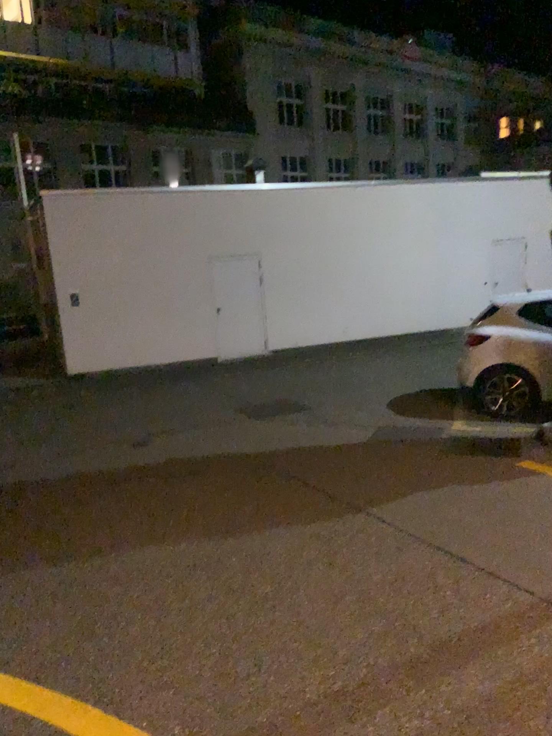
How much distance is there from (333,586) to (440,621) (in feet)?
2.11

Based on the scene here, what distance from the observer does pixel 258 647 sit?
300cm

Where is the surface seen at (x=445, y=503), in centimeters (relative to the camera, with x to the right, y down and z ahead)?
(125, 105, 450)

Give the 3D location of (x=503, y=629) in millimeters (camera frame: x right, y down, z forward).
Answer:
(1101, 1300, 2959)

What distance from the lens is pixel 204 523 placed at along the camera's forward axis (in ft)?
15.0

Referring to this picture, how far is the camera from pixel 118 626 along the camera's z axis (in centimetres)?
328

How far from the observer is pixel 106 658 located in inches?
119

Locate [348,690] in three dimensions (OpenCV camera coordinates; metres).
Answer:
(0.32, 1.43, 2.66)

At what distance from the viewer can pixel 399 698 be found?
8.49ft

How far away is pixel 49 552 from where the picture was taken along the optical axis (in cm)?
424

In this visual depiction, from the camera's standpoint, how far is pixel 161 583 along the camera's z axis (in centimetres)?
369

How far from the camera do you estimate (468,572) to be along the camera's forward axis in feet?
11.5

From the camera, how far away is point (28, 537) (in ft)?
14.8

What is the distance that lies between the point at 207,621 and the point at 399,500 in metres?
1.93
